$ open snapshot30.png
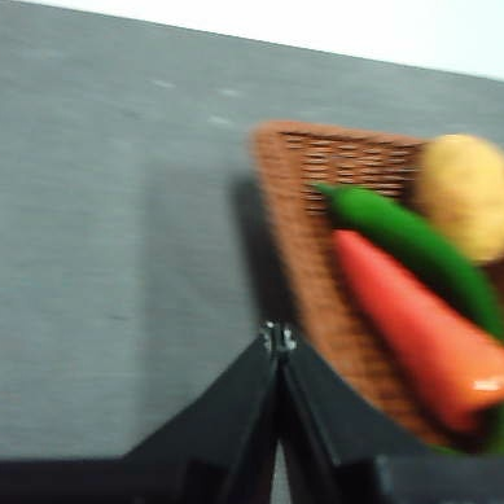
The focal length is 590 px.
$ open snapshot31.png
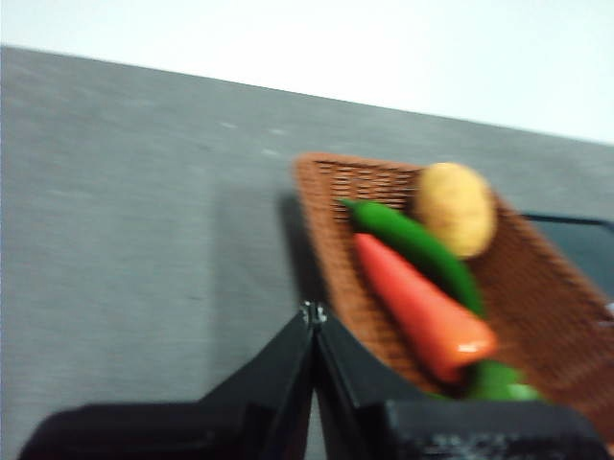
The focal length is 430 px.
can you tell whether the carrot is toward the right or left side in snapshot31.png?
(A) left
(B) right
(B)
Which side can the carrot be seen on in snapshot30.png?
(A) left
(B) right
(B)
